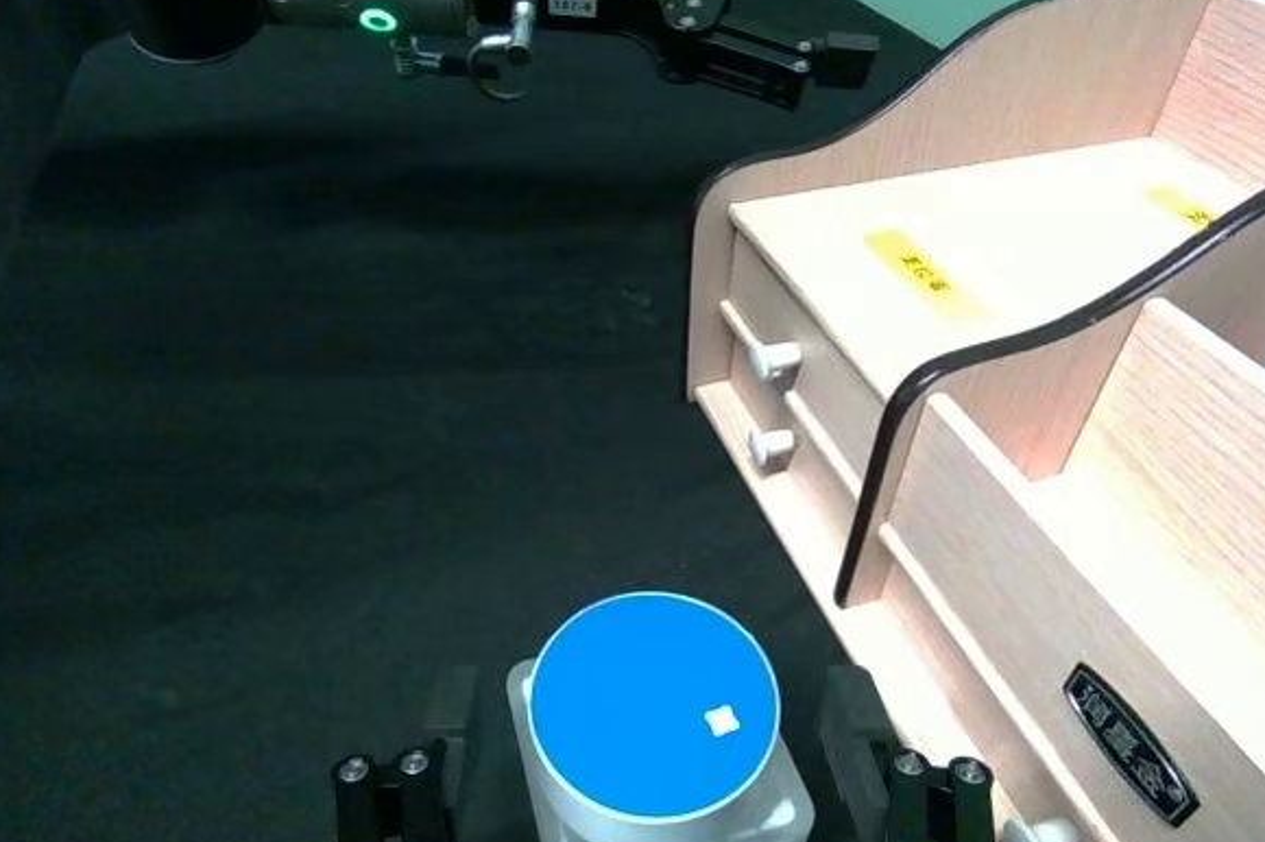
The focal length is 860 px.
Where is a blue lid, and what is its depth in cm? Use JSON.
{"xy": [655, 694], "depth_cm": 18.0}
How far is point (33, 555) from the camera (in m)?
0.28
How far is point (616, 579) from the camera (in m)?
0.27
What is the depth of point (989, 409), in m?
0.21
